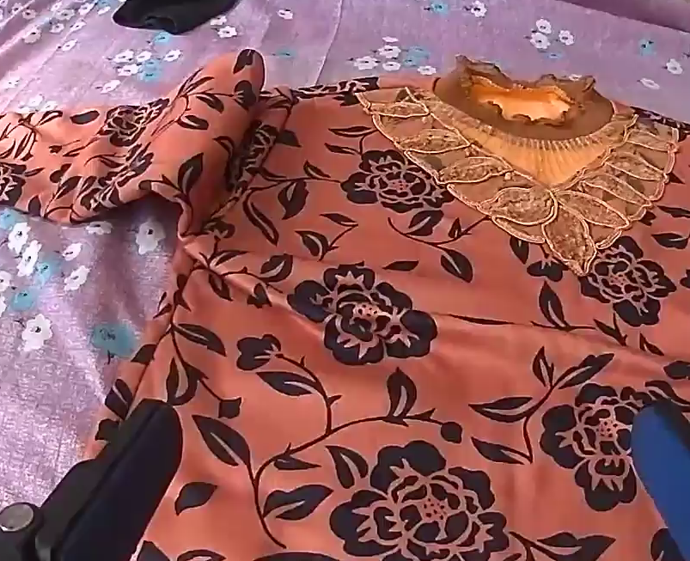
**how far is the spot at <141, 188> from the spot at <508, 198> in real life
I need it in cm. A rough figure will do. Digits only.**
25

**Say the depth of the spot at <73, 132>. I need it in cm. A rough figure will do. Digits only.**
42

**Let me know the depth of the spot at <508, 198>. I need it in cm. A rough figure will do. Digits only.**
37

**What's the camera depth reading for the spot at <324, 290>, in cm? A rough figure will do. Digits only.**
31

